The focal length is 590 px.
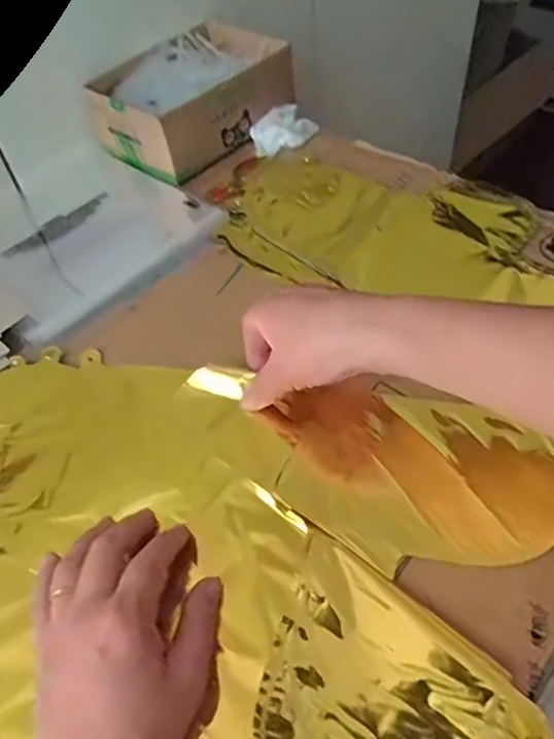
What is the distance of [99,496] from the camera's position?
385 millimetres

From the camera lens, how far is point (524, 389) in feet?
0.988

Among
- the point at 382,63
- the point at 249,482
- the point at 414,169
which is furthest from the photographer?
the point at 382,63

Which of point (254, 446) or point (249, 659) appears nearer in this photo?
point (249, 659)

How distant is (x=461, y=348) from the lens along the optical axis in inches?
11.96

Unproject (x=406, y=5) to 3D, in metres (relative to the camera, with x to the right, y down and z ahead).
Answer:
(0.167, -0.471, 0.763)

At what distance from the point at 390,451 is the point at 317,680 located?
146mm

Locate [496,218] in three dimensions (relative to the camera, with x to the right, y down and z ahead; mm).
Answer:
(193, -133, 519)

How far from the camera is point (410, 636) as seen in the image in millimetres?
318

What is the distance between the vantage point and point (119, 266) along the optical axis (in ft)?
1.966

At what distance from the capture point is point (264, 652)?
0.319m

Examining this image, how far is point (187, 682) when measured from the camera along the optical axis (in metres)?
0.288

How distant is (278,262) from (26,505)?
0.890 ft

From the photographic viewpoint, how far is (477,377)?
1.015ft

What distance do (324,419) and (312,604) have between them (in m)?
0.125

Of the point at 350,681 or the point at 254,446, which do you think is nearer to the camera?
the point at 350,681

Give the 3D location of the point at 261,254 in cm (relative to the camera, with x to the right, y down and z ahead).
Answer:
(-1.4, -10.0, 51.1)

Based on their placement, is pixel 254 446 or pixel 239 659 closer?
pixel 239 659

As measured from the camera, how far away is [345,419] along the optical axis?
0.407m

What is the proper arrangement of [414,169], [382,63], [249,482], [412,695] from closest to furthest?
[412,695], [249,482], [414,169], [382,63]

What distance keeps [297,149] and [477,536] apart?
43.2cm

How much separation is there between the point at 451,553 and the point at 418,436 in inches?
3.12

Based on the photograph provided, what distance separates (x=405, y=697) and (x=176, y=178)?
18.88 inches
